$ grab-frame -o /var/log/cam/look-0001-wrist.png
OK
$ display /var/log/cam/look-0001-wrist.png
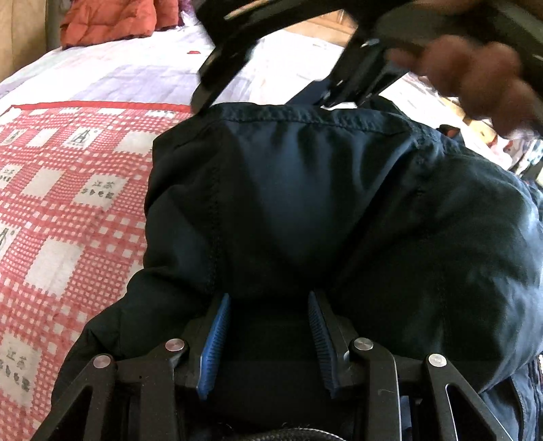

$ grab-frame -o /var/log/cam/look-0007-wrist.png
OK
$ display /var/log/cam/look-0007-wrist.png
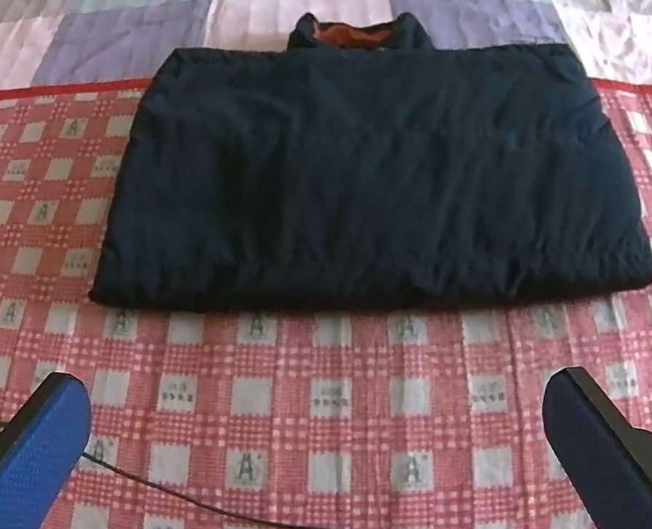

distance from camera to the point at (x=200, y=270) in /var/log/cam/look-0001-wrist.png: 4.0 inches
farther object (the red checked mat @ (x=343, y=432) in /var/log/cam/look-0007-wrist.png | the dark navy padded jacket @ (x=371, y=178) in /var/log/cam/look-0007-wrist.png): The dark navy padded jacket
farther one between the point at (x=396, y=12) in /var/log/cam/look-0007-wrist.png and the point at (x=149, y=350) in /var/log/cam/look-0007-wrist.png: The point at (x=396, y=12) in /var/log/cam/look-0007-wrist.png
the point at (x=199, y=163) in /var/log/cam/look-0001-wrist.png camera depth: 4.0 inches
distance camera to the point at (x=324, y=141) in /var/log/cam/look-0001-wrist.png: 4.0 inches
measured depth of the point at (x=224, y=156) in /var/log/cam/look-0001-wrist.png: 3.8 inches
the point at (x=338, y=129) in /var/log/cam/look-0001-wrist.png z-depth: 4.0 inches
